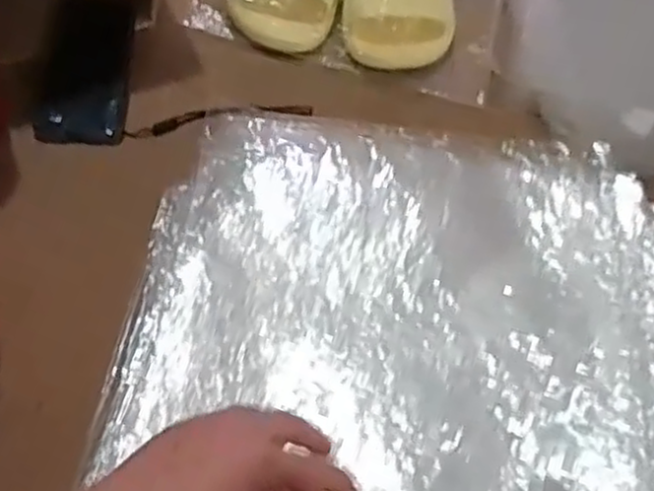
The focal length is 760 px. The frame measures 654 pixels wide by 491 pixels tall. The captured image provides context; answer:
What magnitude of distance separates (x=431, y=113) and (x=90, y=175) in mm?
318

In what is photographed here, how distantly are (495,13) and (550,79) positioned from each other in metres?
0.089

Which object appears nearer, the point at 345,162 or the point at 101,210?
the point at 345,162

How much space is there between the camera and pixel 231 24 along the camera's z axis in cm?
72.4

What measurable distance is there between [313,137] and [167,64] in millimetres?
191

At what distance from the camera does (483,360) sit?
52.1 centimetres

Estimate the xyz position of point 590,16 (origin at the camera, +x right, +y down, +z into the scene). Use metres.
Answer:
(0.244, -0.219, 0.764)

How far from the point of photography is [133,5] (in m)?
0.670

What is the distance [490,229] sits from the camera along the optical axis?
56.8 centimetres

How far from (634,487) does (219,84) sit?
1.477 feet

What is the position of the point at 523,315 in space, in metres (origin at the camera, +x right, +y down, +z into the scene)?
(0.125, 0.045, 0.537)

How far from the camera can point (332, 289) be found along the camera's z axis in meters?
0.536

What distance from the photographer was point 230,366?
498 mm

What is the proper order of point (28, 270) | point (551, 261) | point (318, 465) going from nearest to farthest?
1. point (318, 465)
2. point (551, 261)
3. point (28, 270)

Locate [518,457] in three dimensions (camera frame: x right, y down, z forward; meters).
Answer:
(0.108, 0.123, 0.484)

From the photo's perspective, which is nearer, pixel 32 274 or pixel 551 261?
pixel 551 261

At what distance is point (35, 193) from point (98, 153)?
71mm

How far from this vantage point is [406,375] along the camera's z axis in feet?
1.677

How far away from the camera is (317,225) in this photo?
555 millimetres

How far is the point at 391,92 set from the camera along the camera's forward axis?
709 mm

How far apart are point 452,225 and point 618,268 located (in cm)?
10.9

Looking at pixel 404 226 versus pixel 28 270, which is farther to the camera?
pixel 28 270

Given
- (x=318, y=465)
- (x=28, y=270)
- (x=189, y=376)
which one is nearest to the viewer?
(x=318, y=465)
